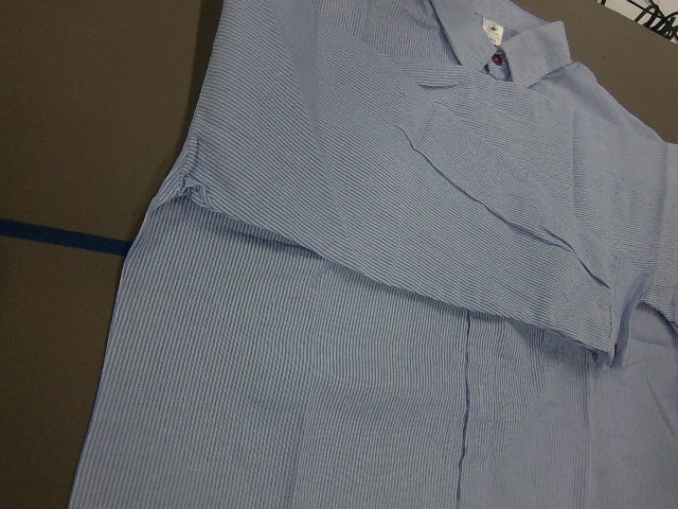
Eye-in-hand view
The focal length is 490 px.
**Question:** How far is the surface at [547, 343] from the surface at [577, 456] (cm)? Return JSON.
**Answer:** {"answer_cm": 10.0}

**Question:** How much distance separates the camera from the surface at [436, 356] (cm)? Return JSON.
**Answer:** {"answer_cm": 39.2}

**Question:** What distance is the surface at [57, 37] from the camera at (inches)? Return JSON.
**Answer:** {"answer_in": 12.8}

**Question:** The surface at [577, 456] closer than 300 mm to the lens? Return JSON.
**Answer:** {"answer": false}

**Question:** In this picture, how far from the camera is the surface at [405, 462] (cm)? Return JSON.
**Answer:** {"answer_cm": 36.0}

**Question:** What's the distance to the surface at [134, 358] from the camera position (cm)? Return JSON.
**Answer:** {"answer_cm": 30.3}

